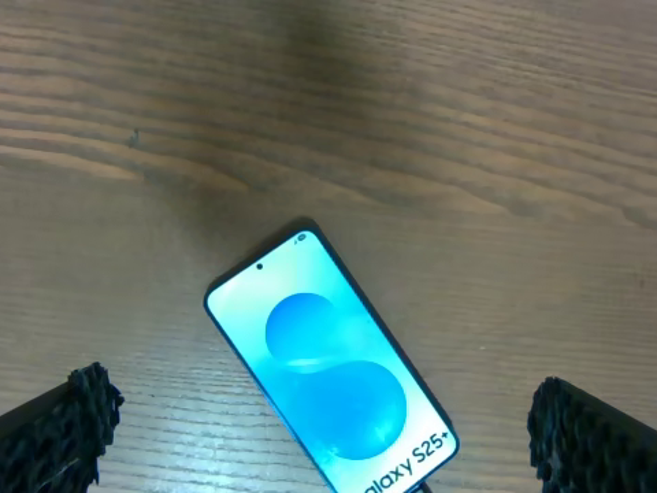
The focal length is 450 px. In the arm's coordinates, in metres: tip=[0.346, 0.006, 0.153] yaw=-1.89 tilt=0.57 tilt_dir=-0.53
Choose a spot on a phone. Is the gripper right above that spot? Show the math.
Phone: at (293, 314)
Where the gripper would land: (282, 335)
Gap right in the picture ~ 0.006 m
Gap up in the picture ~ 0.011 m
Picture right, in the arm's axes = (cos(yaw), sin(yaw)) = (cos(-1.89), sin(-1.89)) = (-0.314, -0.949)
Picture up, in the arm's axes = (-sin(yaw), cos(yaw)) = (0.949, -0.314)
Move = gap right * picture right + gap up * picture up = 0.006 * (-0.314, -0.949) + 0.011 * (0.949, -0.314) = (0.009, -0.009) m
Target = tip + move = (0.346, 0.006) + (0.009, -0.009) = (0.355, -0.003) m
Length of the move = sqrt(0.009**2 + (-0.009)**2) = 0.013 m
Lined up (within 0.02 m)? 0.013 < 0.02, so yes
